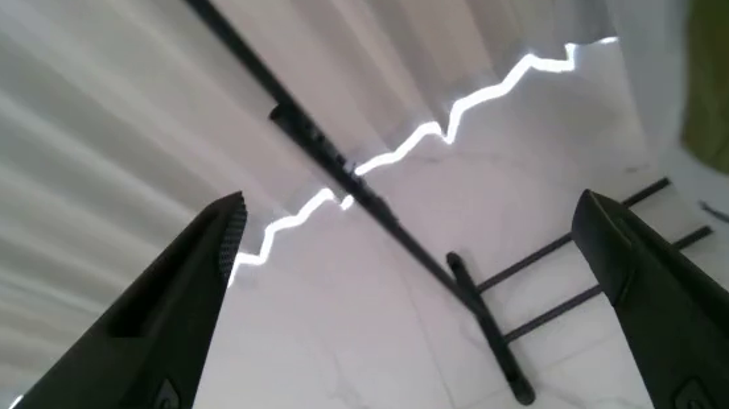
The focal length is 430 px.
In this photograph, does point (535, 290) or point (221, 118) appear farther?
point (221, 118)

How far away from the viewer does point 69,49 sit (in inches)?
40.88

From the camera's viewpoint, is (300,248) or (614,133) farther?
(300,248)

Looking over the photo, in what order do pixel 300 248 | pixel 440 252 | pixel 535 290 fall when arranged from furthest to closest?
pixel 300 248 → pixel 440 252 → pixel 535 290

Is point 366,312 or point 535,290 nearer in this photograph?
point 535,290

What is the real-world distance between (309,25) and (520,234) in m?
0.78

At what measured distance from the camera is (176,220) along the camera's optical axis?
1430 millimetres

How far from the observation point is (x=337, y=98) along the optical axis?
4.387 ft

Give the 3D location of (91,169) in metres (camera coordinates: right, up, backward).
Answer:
(-0.776, 0.099, -1.230)

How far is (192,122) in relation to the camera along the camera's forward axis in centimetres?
125.4

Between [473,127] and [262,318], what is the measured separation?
94.6 cm

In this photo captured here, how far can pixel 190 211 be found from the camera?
1.42m

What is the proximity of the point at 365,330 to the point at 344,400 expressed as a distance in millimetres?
189

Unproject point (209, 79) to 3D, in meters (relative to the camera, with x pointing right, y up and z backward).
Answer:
(-0.411, 0.331, -1.153)

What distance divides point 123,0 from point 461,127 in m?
1.00

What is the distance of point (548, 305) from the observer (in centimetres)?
95.7

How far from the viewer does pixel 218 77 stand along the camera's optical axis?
1155mm

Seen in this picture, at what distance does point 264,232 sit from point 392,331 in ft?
2.35

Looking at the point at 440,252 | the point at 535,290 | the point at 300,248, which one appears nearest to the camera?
the point at 535,290

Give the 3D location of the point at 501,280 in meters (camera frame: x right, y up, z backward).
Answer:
(0.340, -0.190, -1.054)

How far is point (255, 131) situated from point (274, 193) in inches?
10.84

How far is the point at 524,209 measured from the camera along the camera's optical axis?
113.2 cm

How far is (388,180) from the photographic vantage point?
1.48 meters
